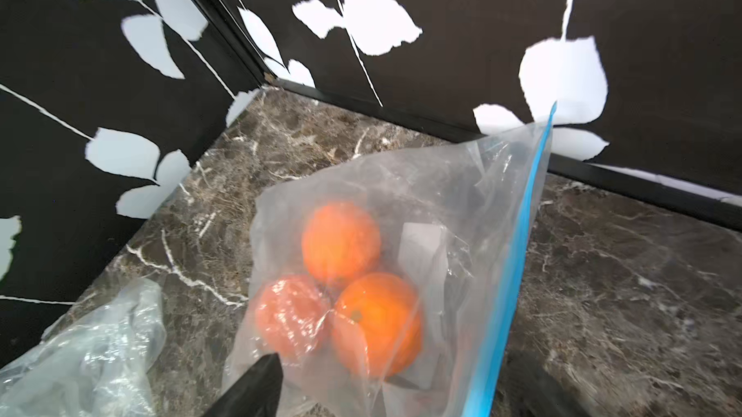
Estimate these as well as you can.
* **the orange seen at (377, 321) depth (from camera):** 21.1 centimeters.
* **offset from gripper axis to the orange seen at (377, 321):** Left by 1.0 centimeters, then down by 7.8 centimeters.
